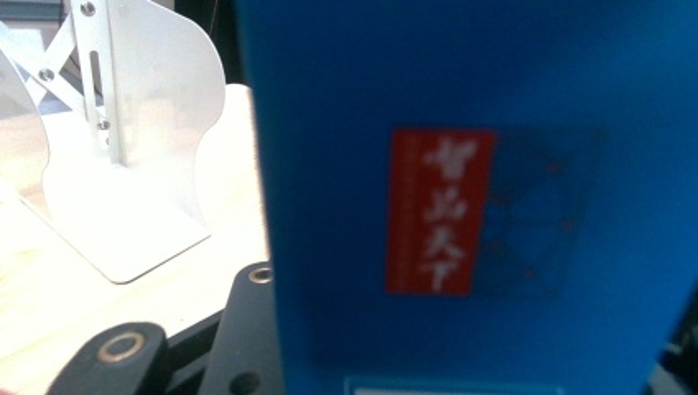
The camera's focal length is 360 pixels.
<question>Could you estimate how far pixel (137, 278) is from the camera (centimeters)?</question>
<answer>Its depth is about 27.0cm.</answer>
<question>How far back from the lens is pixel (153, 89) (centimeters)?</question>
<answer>29.2cm or so.</answer>
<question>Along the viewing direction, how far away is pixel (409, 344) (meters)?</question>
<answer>Close to 0.050m.</answer>
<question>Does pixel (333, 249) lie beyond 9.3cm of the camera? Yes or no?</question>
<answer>no</answer>
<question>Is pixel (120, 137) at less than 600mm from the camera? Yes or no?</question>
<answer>yes</answer>
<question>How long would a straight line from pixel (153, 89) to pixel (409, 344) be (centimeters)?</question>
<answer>roughly 31.5cm</answer>
